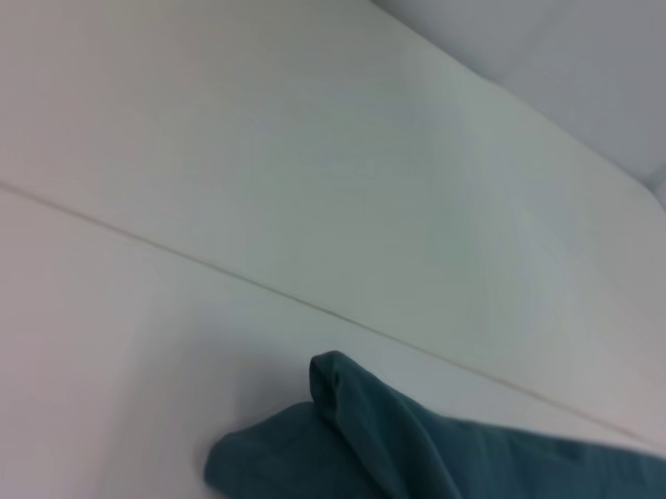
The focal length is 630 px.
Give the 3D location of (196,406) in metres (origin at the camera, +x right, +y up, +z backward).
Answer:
(-0.056, -0.066, -0.274)

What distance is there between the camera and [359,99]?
602 mm

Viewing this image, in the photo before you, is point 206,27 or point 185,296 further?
point 206,27

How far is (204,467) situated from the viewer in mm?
259

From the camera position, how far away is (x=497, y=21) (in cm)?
88.3

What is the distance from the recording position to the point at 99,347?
0.869ft

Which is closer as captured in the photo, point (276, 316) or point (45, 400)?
point (45, 400)

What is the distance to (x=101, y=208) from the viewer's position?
31.6cm

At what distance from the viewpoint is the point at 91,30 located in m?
0.41

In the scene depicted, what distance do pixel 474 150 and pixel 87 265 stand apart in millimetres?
511

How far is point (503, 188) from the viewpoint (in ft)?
2.23

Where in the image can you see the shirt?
(416,448)

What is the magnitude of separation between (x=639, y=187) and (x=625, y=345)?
57.7 centimetres

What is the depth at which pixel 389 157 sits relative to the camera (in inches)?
21.99

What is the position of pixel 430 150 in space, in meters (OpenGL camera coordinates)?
(0.103, 0.103, -0.627)

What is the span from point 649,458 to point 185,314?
37.7 cm

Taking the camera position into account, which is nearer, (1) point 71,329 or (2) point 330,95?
(1) point 71,329

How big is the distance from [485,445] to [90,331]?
0.23 m
